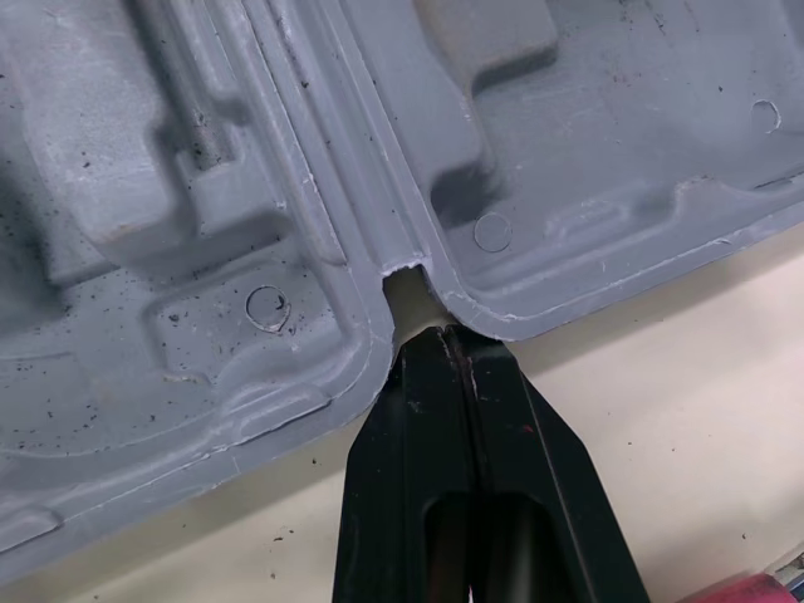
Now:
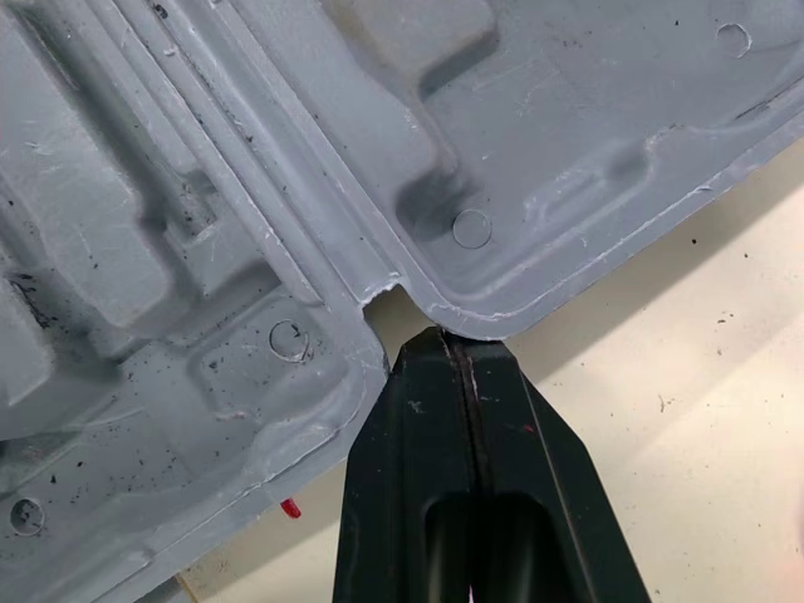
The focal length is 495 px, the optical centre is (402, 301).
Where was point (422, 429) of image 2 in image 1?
on the gripper
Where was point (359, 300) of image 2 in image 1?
moved
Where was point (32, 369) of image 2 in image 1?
out of view
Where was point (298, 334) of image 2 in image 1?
moved
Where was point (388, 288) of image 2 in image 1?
moved
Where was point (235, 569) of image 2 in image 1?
out of view
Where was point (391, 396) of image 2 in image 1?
on the gripper
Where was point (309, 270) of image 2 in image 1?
moved
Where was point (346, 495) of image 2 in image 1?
on the gripper
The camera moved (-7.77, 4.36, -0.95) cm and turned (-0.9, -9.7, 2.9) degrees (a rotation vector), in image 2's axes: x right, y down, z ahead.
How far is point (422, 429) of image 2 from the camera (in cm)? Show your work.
In image 1: it moves with the camera, so can't triangulate
Depth ≈ 6.6 cm
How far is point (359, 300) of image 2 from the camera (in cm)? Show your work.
In image 1: it moved, so can't triangulate
Depth ≈ 8.5 cm
